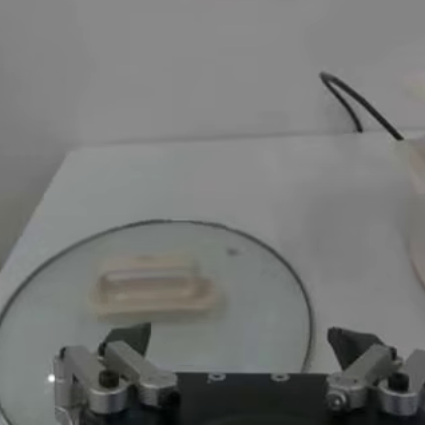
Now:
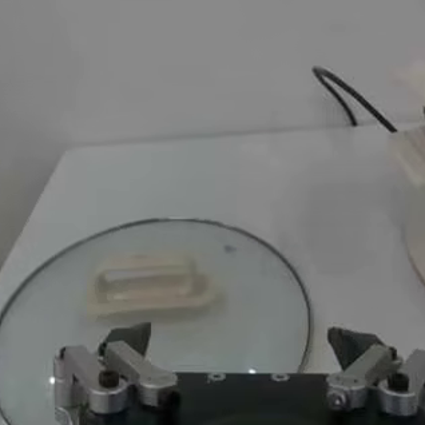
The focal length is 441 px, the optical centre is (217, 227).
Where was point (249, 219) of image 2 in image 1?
[252, 223]
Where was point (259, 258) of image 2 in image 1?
[262, 262]
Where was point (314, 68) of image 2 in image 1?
[321, 74]
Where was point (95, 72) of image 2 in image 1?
[103, 72]
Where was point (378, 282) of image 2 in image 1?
[381, 290]
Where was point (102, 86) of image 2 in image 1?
[109, 86]
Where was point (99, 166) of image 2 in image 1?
[104, 166]
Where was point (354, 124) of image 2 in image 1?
[360, 131]
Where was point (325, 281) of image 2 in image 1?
[327, 287]
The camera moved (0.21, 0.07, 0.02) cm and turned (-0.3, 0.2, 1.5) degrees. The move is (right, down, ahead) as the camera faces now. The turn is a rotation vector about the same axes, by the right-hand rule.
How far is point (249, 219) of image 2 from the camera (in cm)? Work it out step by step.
Match in image 1: (252, 223)
Lens distortion: small
Corrected for the turn = (252, 223) rotated by (0.3, -0.2, -1.5) degrees = (250, 220)
Parallax in x = 250 - 249 = 1 px, too small to triangulate
Estimated depth ≈ 51.4 cm
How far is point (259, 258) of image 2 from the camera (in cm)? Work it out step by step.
Match in image 1: (262, 262)
Lens distortion: small
Corrected for the turn = (262, 262) rotated by (0.3, -0.2, -1.5) degrees = (261, 258)
Parallax in x = 261 - 259 = 2 px, too small to triangulate
Estimated depth ≈ 45.2 cm
